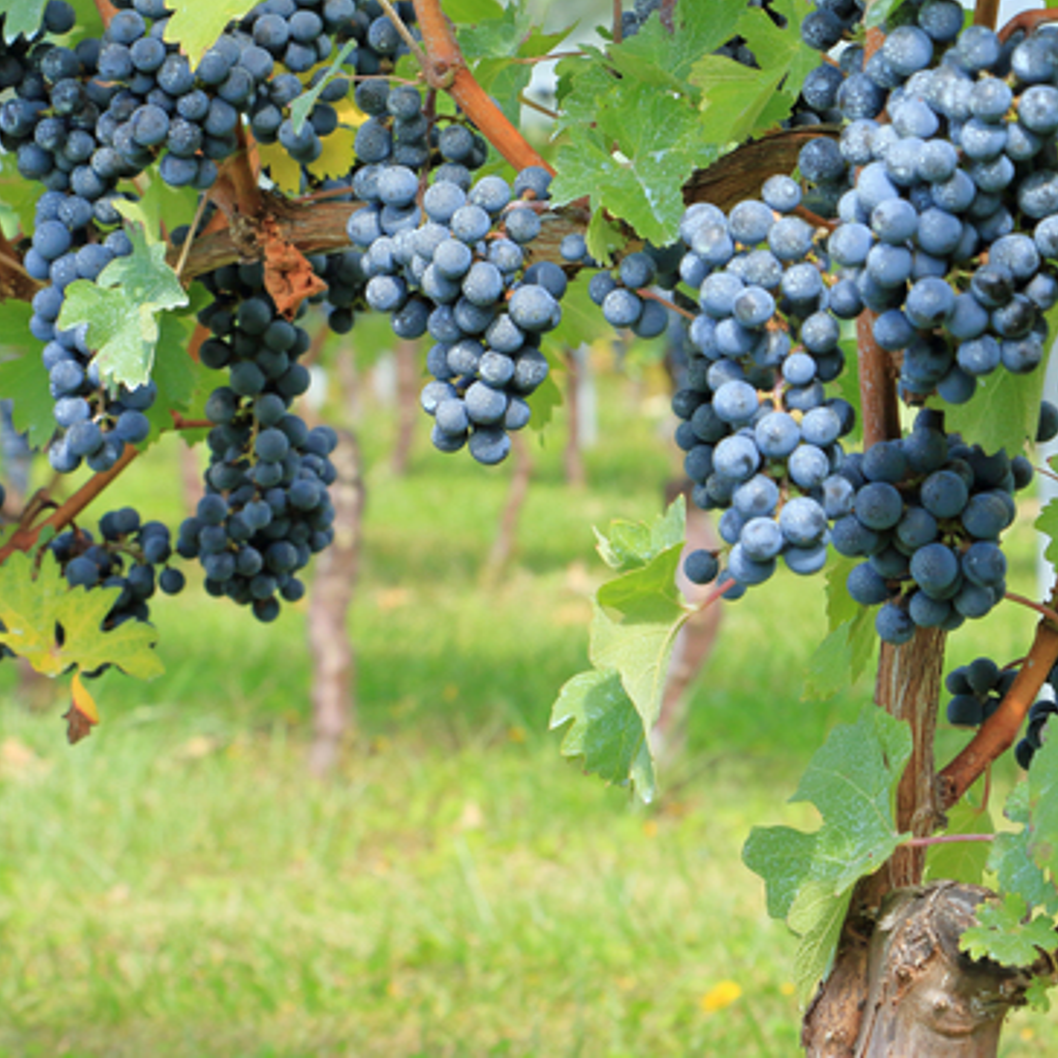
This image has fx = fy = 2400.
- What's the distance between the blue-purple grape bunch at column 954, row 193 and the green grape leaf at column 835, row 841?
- approx. 0.305 metres
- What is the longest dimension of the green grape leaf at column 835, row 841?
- approx. 0.120 metres
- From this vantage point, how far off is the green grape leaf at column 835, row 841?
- approx. 1.006 metres
